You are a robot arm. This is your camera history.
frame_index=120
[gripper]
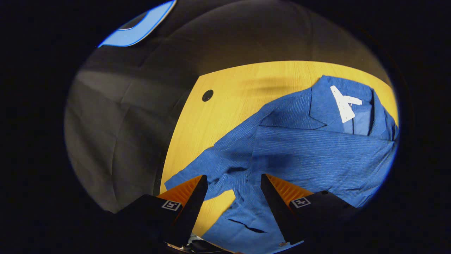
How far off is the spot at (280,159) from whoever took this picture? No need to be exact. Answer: 7 inches
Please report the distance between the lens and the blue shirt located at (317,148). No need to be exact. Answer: 6 inches
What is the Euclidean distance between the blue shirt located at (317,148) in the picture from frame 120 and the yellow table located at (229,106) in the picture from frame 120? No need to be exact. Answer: 10 inches
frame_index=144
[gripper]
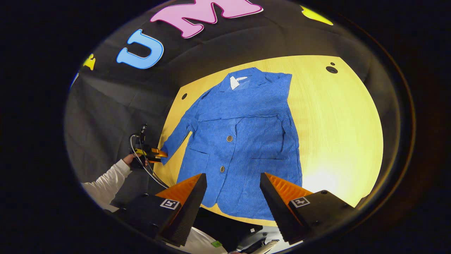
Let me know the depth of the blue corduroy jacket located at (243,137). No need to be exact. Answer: 14 inches
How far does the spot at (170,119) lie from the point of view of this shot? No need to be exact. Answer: 28 inches
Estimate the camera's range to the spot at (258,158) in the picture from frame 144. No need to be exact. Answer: 12 inches
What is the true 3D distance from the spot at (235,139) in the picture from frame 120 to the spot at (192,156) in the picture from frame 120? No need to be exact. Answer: 7 inches
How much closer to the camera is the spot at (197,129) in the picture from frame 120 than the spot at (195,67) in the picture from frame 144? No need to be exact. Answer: 7 inches
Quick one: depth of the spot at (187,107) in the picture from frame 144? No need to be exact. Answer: 25 inches
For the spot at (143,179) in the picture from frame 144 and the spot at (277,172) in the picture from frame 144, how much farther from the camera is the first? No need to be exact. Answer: 23 inches
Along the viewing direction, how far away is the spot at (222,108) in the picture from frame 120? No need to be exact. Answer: 13 inches
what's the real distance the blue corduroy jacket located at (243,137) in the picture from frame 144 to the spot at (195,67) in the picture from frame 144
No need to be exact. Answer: 22 inches
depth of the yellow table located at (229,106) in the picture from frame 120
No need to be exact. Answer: 12 inches
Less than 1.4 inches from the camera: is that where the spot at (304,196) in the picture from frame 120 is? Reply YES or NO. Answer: NO
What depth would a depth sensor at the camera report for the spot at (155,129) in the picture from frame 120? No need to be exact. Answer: 28 inches
